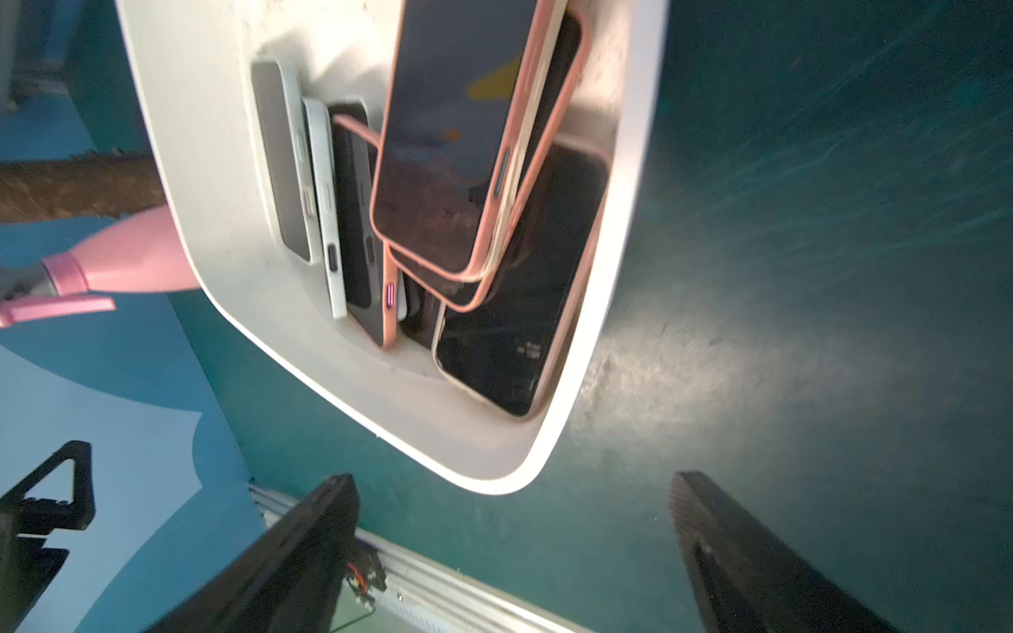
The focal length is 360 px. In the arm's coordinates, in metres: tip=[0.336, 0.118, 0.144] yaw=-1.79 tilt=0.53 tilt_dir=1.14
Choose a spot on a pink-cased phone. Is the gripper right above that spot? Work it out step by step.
Pink-cased phone: at (455, 138)
Where the gripper would land: (632, 324)
Offset right in the picture ≈ -0.076 m
Offset up in the picture ≈ 0.090 m
Picture right, in the arm's axes = (cos(yaw), sin(yaw)) = (cos(-1.79), sin(-1.79)) = (-0.217, -0.976)
Picture up, in the arm's axes = (-sin(yaw), cos(yaw)) = (0.976, -0.217)
Move = offset right × picture right + offset up × picture up = -0.076 × (-0.217, -0.976) + 0.090 × (0.976, -0.217) = (0.104, 0.055) m
New position = tip + move = (0.336, 0.118) + (0.104, 0.055) = (0.440, 0.173) m
Distance to move = √(0.104² + 0.055²) = 0.118 m
Lined up (within 0.02 m)? 0.118 ≥ 0.02, so no
